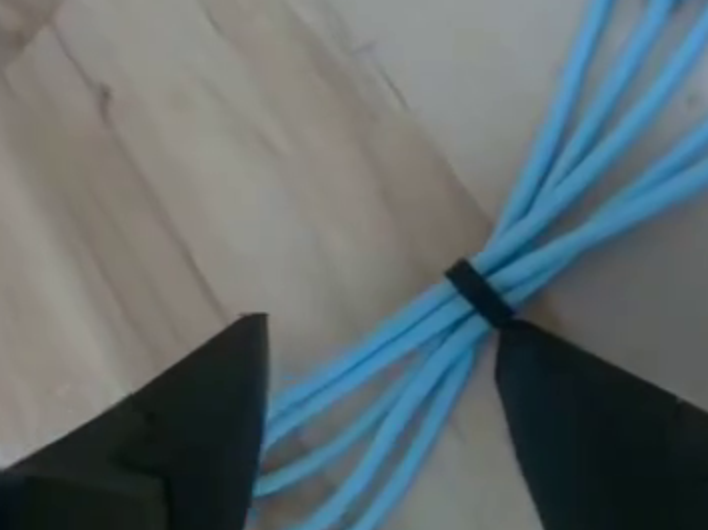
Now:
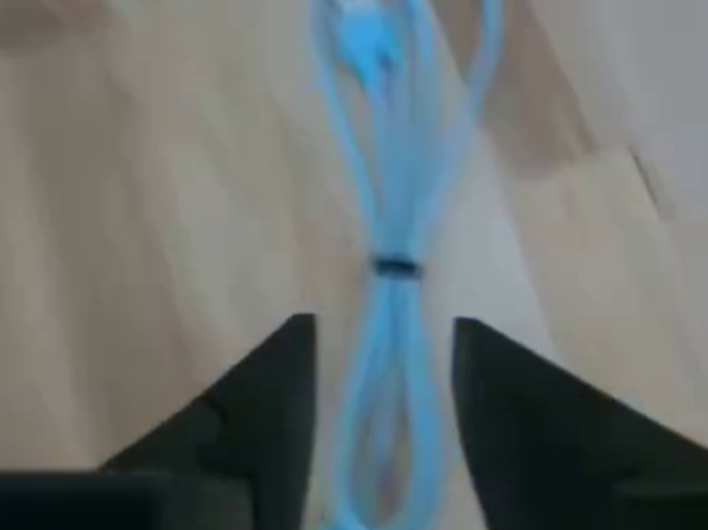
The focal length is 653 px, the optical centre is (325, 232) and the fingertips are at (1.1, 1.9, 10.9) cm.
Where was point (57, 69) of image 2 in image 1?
[31, 90]
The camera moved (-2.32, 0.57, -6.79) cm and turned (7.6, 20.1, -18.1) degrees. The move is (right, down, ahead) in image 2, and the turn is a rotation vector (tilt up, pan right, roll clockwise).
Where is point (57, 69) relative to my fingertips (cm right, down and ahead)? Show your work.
Same point in image 1: (31, 90)
Lens distortion: small
With the camera's turn undone = (31, 90) rotated by (-7.6, -20.1, 18.1) degrees = (-225, 12)
Shift in x = -225 - 57 = -282 px
Pixels from centre = -225 - 325 = -550 px
Depth = (focal length * move right - pixels from centre * move ahead) / shift = (653 * (-2.32) - (-550) * (-6.79)) / (-282) = (-1514.96 - 3734.5) / (-282) = -5249.46 / (-282) = 18.6 cm
Right of the camera = (x - centre x) * depth / focal length = (57 - 325) * 18.6 / 653 = -7.6 cm
Down from the camera = (y - centre y) * depth / focal length = (69 - 232) * 18.6 / 653 = -4.6 cm
From the fingertips = (right, down, depth) - fingertips = (-7.6, -4.6, 18.6) - (1.1, 1.9, 10.9) = (-8.7, -6.5, 7.7) cm
Is that point where the fingertips would close? no
